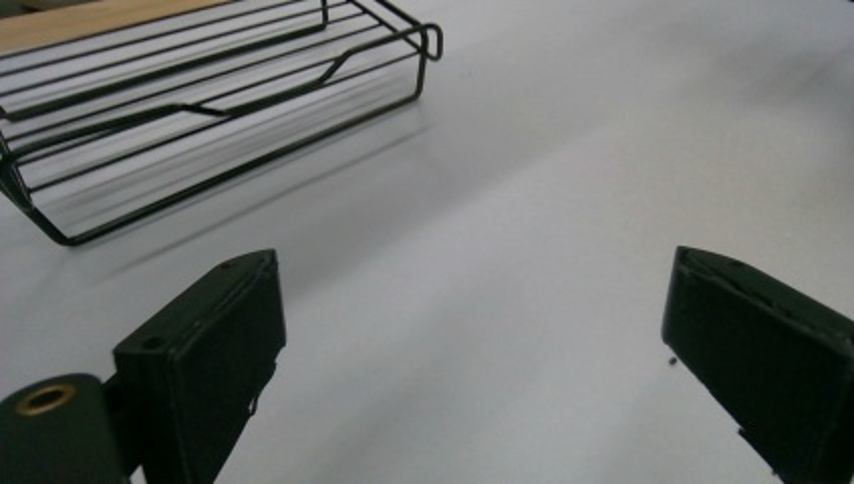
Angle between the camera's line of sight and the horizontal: 52 degrees
